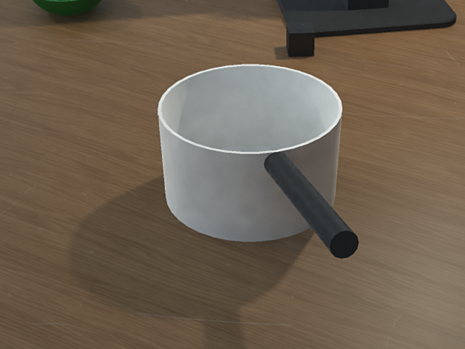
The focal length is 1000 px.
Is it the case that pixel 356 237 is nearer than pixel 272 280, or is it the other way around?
pixel 356 237

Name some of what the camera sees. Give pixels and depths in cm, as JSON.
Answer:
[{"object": "cube", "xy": [300, 39], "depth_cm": 121.0}]

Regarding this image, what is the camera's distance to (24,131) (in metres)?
1.078

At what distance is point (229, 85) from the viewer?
1.001 meters

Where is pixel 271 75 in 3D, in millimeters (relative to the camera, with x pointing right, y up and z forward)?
(39, 99, 995)

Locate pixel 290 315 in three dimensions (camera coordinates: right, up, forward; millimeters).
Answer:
(48, -115, 821)

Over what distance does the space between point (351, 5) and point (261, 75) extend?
0.359m

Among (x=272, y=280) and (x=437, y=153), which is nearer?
(x=272, y=280)

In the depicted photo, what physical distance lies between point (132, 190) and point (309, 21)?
422mm

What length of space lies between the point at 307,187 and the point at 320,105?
20.7 cm

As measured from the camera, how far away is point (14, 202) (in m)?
0.965

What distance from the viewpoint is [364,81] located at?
1.165 meters

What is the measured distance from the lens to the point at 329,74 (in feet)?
3.876

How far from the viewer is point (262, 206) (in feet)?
2.901

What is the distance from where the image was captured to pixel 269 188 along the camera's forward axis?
875 mm

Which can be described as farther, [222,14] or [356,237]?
[222,14]

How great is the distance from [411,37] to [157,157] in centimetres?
41.4

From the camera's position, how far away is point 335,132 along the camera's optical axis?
2.940 ft
